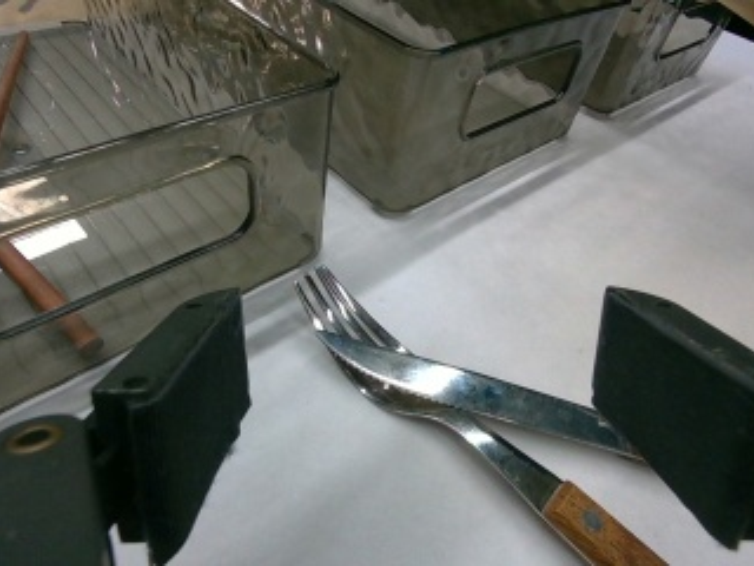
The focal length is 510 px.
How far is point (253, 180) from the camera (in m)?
0.156
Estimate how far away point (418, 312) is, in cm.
19.7
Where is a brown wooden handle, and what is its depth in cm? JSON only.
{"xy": [585, 524], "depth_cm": 13.8}
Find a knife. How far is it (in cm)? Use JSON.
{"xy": [460, 387], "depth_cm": 16.8}
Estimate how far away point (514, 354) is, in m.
0.190
